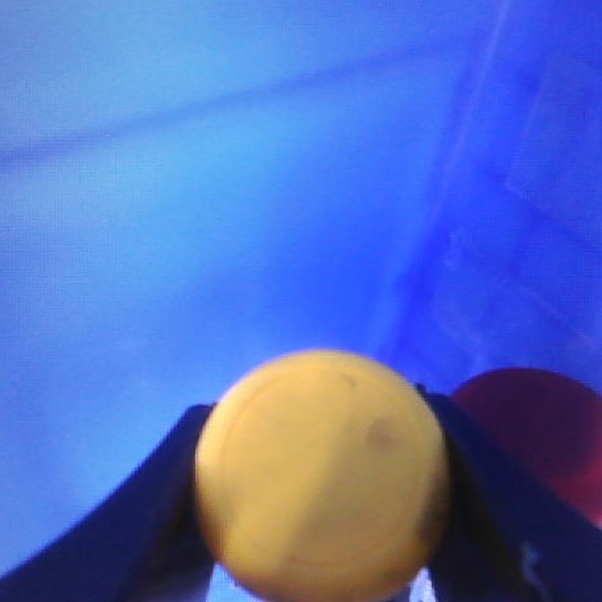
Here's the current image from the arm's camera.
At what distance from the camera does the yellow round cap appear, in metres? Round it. 0.09
